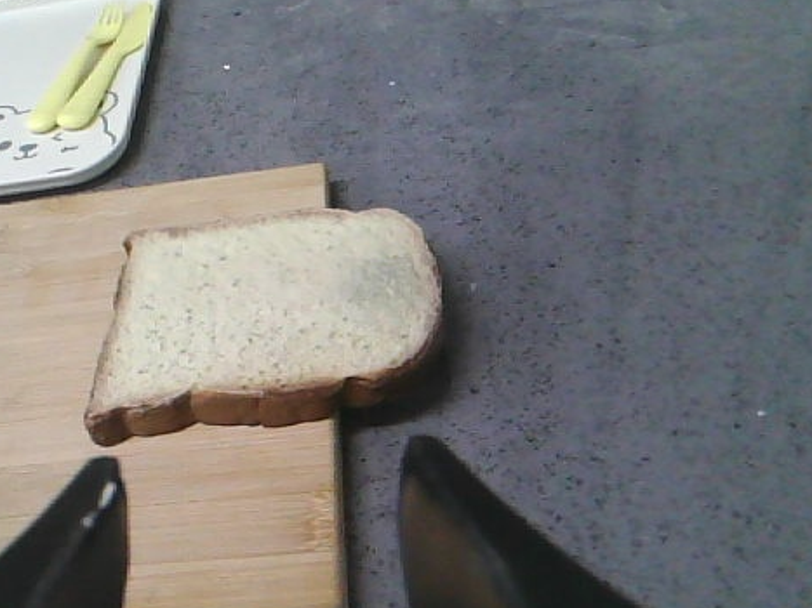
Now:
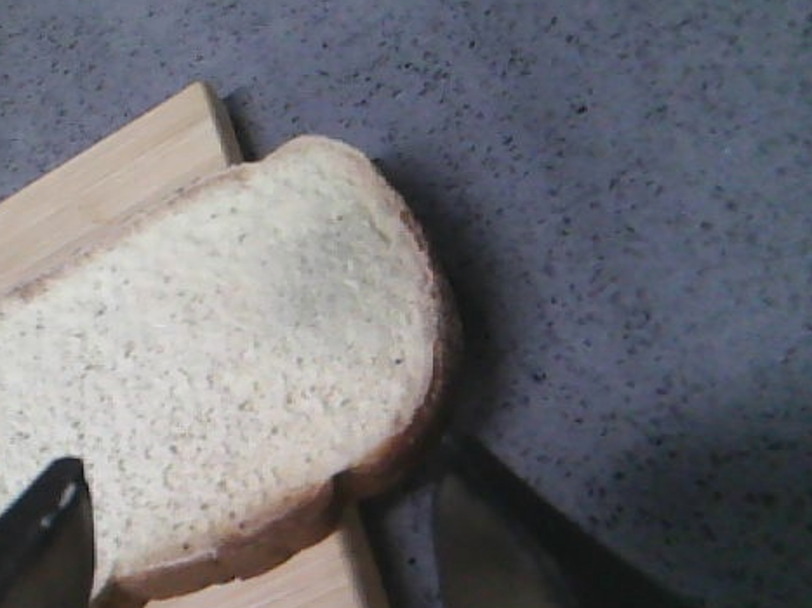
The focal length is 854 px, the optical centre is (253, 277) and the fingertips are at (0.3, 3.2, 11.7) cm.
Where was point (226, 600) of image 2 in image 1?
[249, 435]
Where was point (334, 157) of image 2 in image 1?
[402, 225]
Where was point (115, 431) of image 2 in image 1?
[214, 321]
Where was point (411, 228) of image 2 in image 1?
[435, 275]
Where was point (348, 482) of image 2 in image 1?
[352, 387]
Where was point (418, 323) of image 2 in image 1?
[422, 321]
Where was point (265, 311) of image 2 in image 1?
[331, 289]
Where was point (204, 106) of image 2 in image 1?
[320, 177]
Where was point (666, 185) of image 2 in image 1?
[585, 319]
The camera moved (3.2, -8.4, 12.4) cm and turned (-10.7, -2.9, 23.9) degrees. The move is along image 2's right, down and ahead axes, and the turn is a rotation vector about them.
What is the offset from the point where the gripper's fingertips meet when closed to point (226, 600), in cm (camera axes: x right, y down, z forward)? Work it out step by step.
Match in image 1: (249, 435)
Lens distortion: small
Without the rotation = (249, 435) rotated by (10.7, 2.9, -23.9) degrees = (322, 258)
Parallax in y = 258 - 600 = -342 px
Pixels from centre = 258 - 277 = -19 px
Depth = (focal length * move down - pixels from centre * move ahead) / parallax = (854 * (-8.4) - (-19) * 12.4) / (-342) = (-7173.6 - (-235.6)) / (-342) = -6938 / (-342) = 20.3 cm
Right of the camera = (x - centre x) * depth / focal length = (226 - 253) * 20.3 / 854 = -0.6 cm
Down from the camera = (y - centre y) * depth / focal length = (600 - 277) * 20.3 / 854 = 7.7 cm
From the fingertips = (right, down, depth) - fingertips = (-0.6, 7.7, 20.3) - (0.3, 3.2, 11.7) = (-0.9, 4.5, 8.6) cm
If I closed now, would that point be between the fingertips? no
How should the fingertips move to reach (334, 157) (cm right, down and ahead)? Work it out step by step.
Match in image 1: (402, 225)
Lens distortion: small
Without the rotation = (402, 225) rotated by (10.7, 2.9, -23.9) degrees = (383, -4)
Parallax in y = -4 - 157 = -161 px
Pixels from centre = -4 - 277 = -281 px
Depth = (focal length * move down - pixels from centre * move ahead) / parallax = (854 * (-8.4) - (-281) * 12.4) / (-161) = (-7173.6 - (-3484.4)) / (-161) = -3689.2 / (-161) = 22.9 cm
Right of the camera = (x - centre x) * depth / focal length = (334 - 253) * 22.9 / 854 = 2.2 cm
Down from the camera = (y - centre y) * depth / focal length = (157 - 277) * 22.9 / 854 = -3.2 cm
From the fingertips = (right, down, depth) - fingertips = (2.2, -3.2, 22.9) - (0.3, 3.2, 11.7) = (1.9, -6.4, 11.2) cm
If I closed now, would that point be between the fingertips? no
